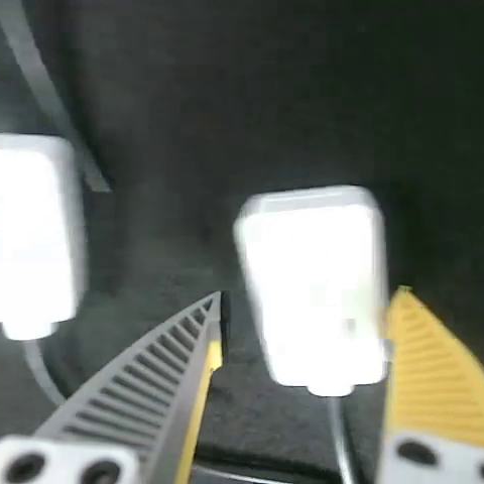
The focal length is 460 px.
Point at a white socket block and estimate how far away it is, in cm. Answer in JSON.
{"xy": [11, 237], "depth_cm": 11.5}
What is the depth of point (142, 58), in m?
0.118
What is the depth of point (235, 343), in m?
0.138
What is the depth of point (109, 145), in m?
0.126
